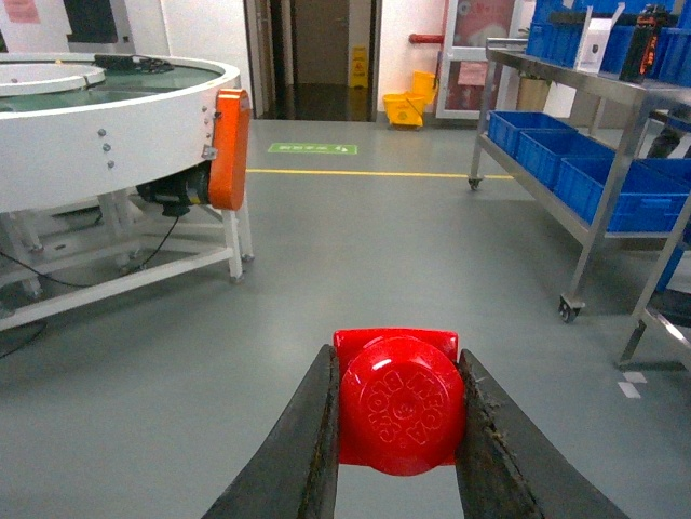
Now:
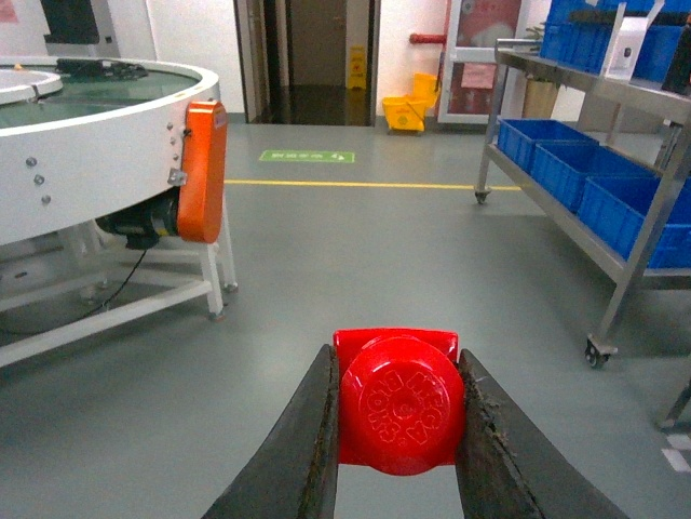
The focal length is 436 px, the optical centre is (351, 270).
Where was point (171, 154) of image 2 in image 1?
[204, 132]
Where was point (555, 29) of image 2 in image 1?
[538, 29]
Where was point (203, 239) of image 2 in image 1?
[230, 206]
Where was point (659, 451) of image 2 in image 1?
[615, 383]
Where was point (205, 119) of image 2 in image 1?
[233, 103]
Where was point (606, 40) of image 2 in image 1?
[578, 38]
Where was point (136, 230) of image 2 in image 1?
[172, 199]
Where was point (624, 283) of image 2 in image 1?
[589, 245]
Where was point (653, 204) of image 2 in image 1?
[610, 175]
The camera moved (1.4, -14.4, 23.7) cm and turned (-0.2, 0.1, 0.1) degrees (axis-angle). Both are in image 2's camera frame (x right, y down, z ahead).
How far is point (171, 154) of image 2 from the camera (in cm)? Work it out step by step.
Match in image 1: (204, 132)
Lens distortion: small
Corrected for the turn = (204, 132) rotated by (0.2, -0.1, -0.1) degrees = (203, 130)
Parallax in x = 203 - 171 = 32 px
Pixels from centre = 203 - 351 = -148 px
Depth = (focal length * move right - pixels from centre * move ahead) / parallax = (436 * 1.4 - (-148) * 23.7) / 32 = (610.4 - (-3507.6)) / 32 = 4118 / 32 = 128.7 cm
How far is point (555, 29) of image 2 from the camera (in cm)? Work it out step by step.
Match in image 1: (538, 29)
Lens distortion: small
Corrected for the turn = (538, 29) rotated by (0.2, -0.1, -0.1) degrees = (537, 27)
Parallax in x = 537 - 555 = -18 px
Pixels from centre = 537 - 351 = 186 px
Depth = (focal length * move right - pixels from centre * move ahead) / parallax = (436 * 1.4 - 186 * 23.7) / (-18) = (610.4 - 4408.2) / (-18) = -3797.8 / (-18) = 211.0 cm
